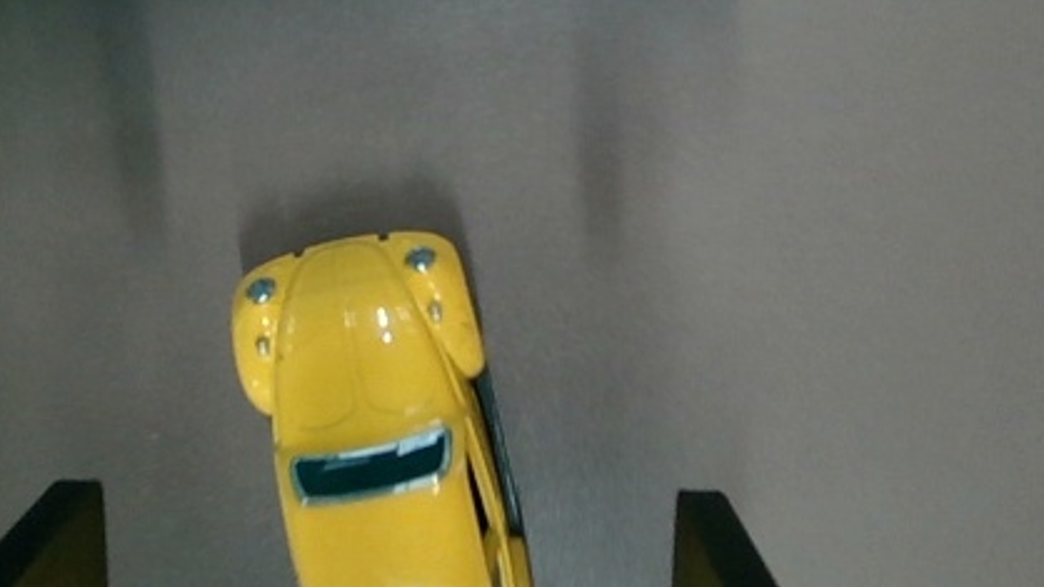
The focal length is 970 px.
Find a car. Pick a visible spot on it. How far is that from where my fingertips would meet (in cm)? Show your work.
Where the fingertips would meet: at (391, 544), depth ≈ 16.4 cm
Car: at (388, 503), depth ≈ 17.3 cm
Ahead = object depth - fingertip depth = 17.3 - 16.4 = 0.9 cm
Right of the fingertips ≈ -0.1 cm
Down from the fingertips ≈ -0.4 cm
Distance = √(ahead² + right² + down²) = √(0.9² + (-0.1)² + (-0.4)²) = 1.0 cm
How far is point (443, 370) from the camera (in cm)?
18.2
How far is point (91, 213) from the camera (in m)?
0.20
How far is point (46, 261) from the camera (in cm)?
19.9
